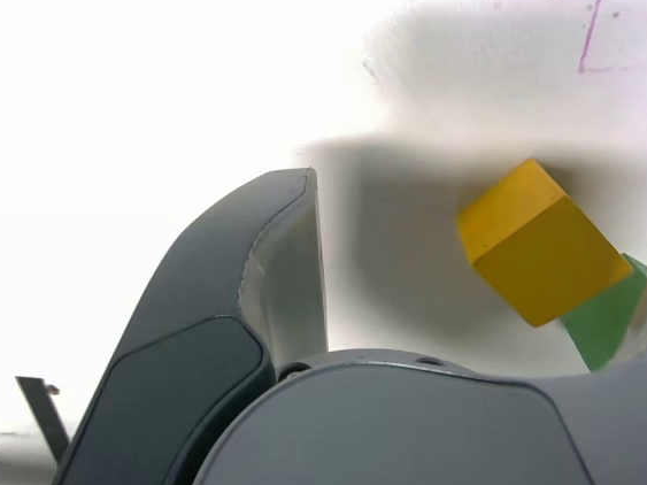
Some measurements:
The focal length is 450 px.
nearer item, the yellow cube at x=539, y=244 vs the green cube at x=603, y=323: the yellow cube
